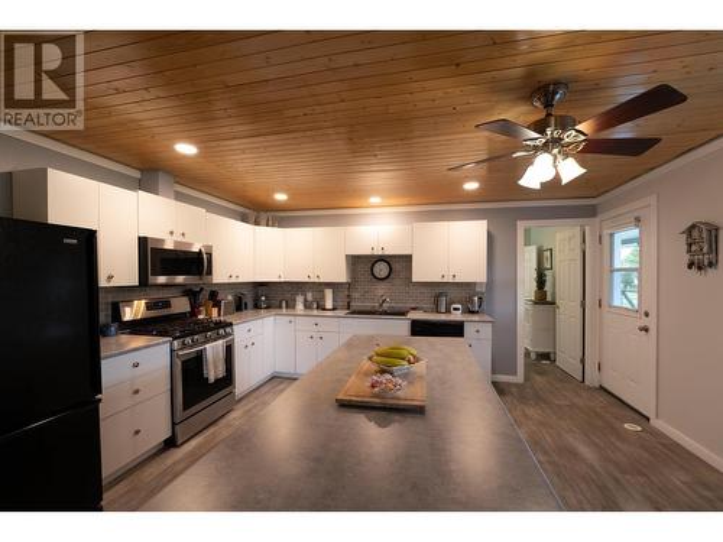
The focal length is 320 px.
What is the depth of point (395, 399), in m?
1.32
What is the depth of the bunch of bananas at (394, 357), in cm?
172.4
